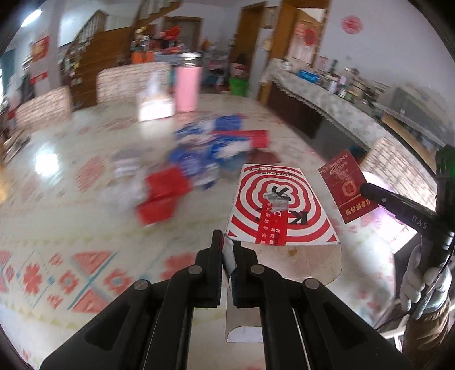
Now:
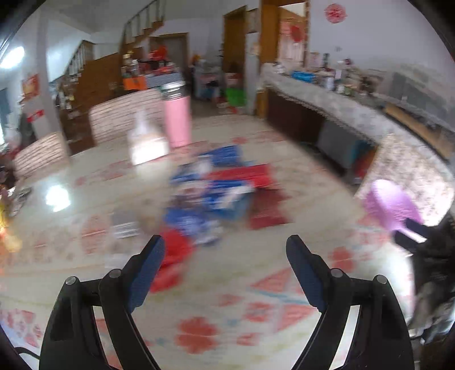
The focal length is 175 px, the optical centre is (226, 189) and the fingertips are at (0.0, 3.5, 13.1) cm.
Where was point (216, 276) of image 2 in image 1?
[208, 216]
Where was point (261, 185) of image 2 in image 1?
[259, 146]
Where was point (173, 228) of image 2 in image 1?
[173, 167]
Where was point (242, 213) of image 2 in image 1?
[239, 167]
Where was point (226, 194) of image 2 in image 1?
[227, 145]
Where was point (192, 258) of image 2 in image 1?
[187, 197]
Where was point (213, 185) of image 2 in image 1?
[216, 138]
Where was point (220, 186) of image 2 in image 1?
[223, 139]
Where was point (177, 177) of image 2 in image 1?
[182, 131]
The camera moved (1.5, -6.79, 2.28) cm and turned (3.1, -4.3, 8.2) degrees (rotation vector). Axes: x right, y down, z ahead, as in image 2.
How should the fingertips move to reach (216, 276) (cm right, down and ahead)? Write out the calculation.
Same point in image 1: (208, 216)
Lens distortion: too large to triangulate
Depth ≈ 22.2 cm
Right of the camera ≈ -1.4 cm
Down from the camera ≈ 12.1 cm
Offset = (right, down, depth) - fingertips = (-1.4, 12.1, 22.2) - (0.0, 3.5, 13.1) = (-1.4, 8.6, 9.1) cm
Would closing now pinch that exact spot? no
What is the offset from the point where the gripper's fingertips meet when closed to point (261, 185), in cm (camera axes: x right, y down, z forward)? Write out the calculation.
Same point in image 1: (259, 146)
Lens distortion: small
With the camera's turn undone = (259, 146) rotated by (-3.1, 4.3, -8.2) degrees = (266, 150)
Parallax in y = 150 - 185 = -35 px
Pixels from centre = 150 - 189 = -39 px
Depth = (focal length * move down - pixels from centre * move ahead) / parallax = (175 * (-6.79) - (-39) * 2.28) / (-35) = (-1188.25 - (-88.92)) / (-35) = -1099.33 / (-35) = 31.4 cm
Right of the camera = (x - centre x) * depth / focal length = (261 - 226) * 31.4 / 175 = 6.3 cm
Down from the camera = (y - centre y) * depth / focal length = (185 - 189) * 31.4 / 175 = -0.7 cm
Offset = (right, down, depth) - fingertips = (6.3, -0.7, 31.4) - (0.0, 3.5, 13.1) = (6.3, -4.2, 18.3) cm
Would closing now pinch that exact spot? no
